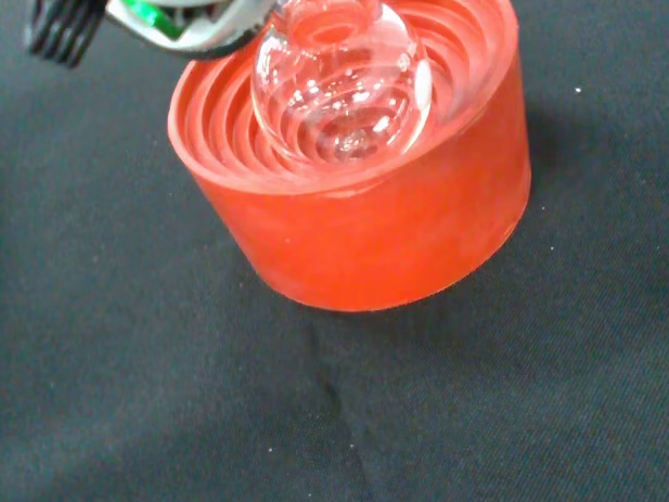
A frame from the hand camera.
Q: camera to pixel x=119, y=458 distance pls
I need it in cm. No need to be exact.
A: approximately 18 centimeters
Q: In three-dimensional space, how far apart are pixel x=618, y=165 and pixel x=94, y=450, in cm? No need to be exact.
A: approximately 17 centimeters
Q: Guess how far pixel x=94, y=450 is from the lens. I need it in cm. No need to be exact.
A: approximately 18 centimeters
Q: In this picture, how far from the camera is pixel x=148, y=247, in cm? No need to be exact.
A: approximately 23 centimeters
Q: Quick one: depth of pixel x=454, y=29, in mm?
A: approximately 183 millimeters
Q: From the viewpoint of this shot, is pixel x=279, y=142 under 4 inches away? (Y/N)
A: N
